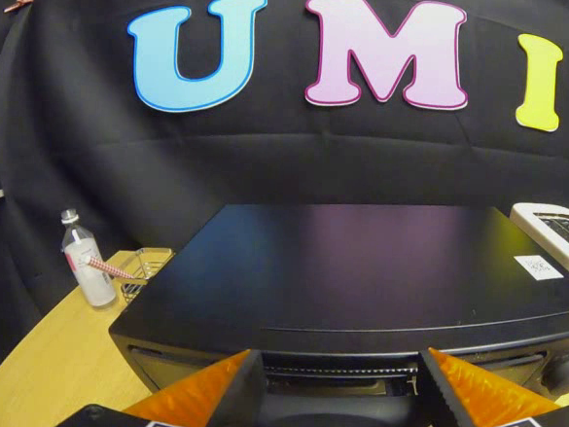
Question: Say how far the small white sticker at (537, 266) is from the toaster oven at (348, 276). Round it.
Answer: 15 centimetres

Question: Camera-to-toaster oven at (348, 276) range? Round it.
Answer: 20 centimetres

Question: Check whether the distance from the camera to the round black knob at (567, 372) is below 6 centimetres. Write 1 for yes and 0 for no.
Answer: 0

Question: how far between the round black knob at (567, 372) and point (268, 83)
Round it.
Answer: 72 centimetres

